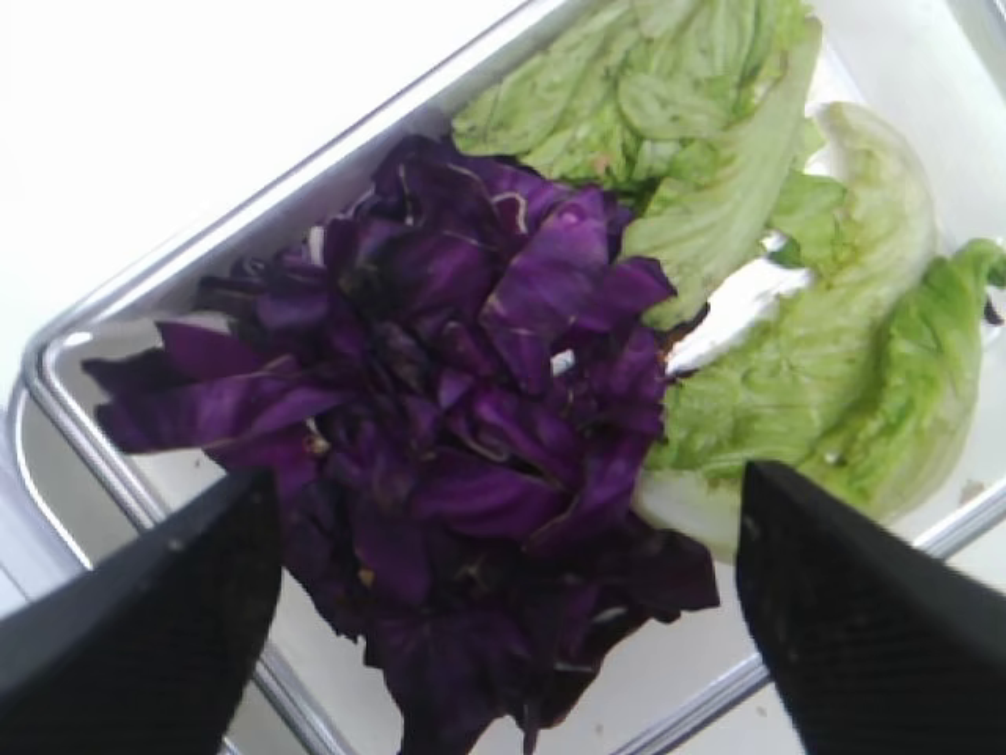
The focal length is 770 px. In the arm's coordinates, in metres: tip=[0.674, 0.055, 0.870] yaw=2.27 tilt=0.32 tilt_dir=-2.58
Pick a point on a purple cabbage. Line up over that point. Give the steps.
Purple cabbage: at (445, 384)
Where the gripper would land: (497, 458)
Gap right in the image ≈ -0.011 m
Gap up in the image ≈ 0.015 m
Image right, in the arm's axes = (cos(yaw), sin(yaw)) = (cos(2.27), sin(2.27)) = (-0.644, 0.765)
Image up, in the arm's axes = (-sin(yaw), cos(yaw)) = (-0.765, -0.644)
Move = gap right × image right + gap up × image up = -0.011 × (-0.644, 0.765) + 0.015 × (-0.765, -0.644) = (-0.004, -0.018) m
New position = tip + move = (0.674, 0.055) + (-0.004, -0.018) = (0.670, 0.037) m
Distance to move = √((-0.004)² + (-0.018)²) = 0.018 m
Lined up to begin with (within 0.02 m)? 0.018 < 0.02, so yes
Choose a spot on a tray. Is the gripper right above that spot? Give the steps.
Tray: at (903, 58)
Where the gripper would land: (497, 458)
Gap right in the image ≈ 0.097 m
Gap up in the image ≈ 0.091 m
Image right, in the arm's axes = (cos(yaw), sin(yaw)) = (cos(2.27), sin(2.27)) = (-0.644, 0.765)
Image up, in the arm's axes = (-sin(yaw), cos(yaw)) = (-0.765, -0.644)
Move = gap right × image right + gap up × image up = 0.097 × (-0.644, 0.765) + 0.091 × (-0.765, -0.644) = (-0.132, 0.016) m
New position = tip + move = (0.674, 0.055) + (-0.132, 0.016) = (0.542, 0.071) m
Distance to move = √((-0.132)² + 0.016²) = 0.133 m
Lined up (within 0.02 m)? 0.133 ≥ 0.02, so no
